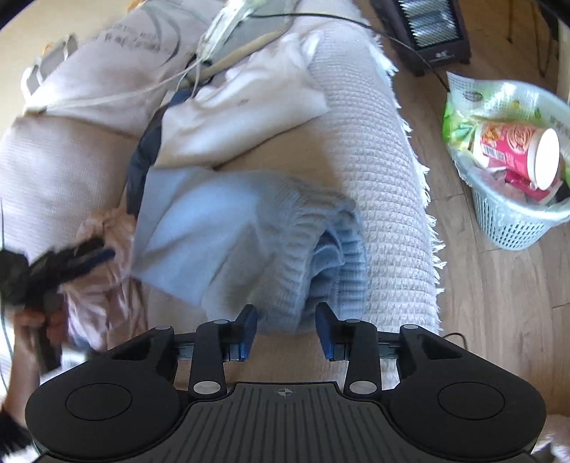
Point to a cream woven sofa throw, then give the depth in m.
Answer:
(385, 199), 0.235 m

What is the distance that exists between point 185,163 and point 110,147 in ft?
1.36

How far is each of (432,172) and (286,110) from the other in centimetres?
46.7

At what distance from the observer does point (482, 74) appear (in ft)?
1.79

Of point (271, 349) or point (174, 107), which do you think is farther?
point (174, 107)

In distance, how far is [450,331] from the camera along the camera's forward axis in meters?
0.43

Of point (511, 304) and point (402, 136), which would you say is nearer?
point (402, 136)

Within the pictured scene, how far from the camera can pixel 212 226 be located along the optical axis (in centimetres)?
24.2

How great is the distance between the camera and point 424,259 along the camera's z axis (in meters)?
0.23

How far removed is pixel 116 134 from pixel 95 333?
547mm

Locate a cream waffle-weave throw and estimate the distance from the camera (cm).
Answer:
(374,185), 23.8 cm

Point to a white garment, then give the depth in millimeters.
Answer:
(246, 103), 299 millimeters

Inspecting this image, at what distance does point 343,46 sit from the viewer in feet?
1.03

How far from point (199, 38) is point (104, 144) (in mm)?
694

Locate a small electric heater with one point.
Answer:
(427, 28)

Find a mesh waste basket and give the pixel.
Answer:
(513, 224)

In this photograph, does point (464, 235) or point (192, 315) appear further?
point (464, 235)

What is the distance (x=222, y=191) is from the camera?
234mm

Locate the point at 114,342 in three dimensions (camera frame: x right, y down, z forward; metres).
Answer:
(-0.307, 0.169, 0.375)

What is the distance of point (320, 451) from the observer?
1.49 inches

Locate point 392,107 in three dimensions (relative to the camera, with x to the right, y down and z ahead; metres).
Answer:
(0.139, -0.184, 0.298)

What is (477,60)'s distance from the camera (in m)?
0.56

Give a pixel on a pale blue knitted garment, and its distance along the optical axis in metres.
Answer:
(228, 228), 0.231 metres
